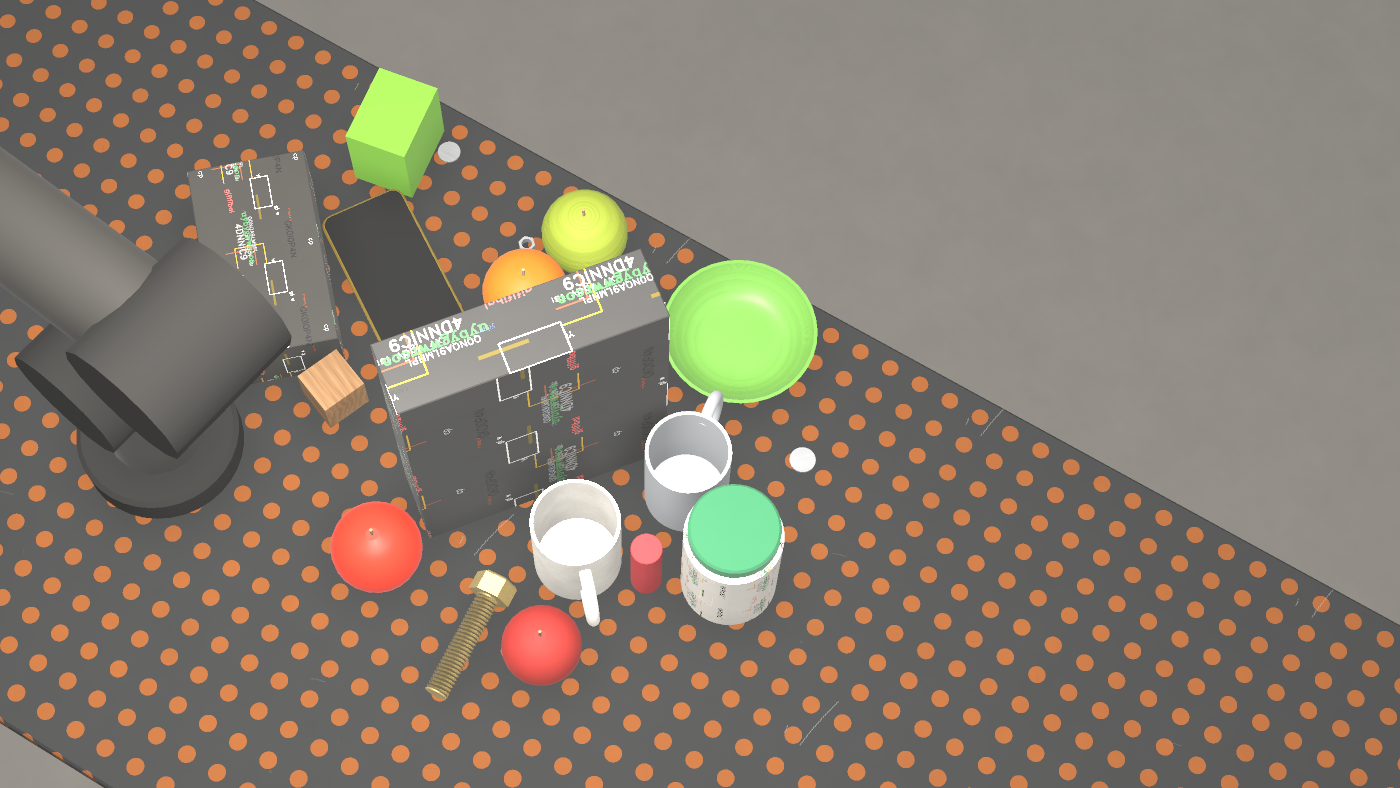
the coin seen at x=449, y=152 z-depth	2.05 m
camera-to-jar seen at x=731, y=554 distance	1.78 m
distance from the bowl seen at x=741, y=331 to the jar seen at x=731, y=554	0.28 m
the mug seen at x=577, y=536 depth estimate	1.92 m
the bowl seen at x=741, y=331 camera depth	1.99 m
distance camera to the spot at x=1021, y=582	1.92 m
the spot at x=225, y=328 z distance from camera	1.53 m
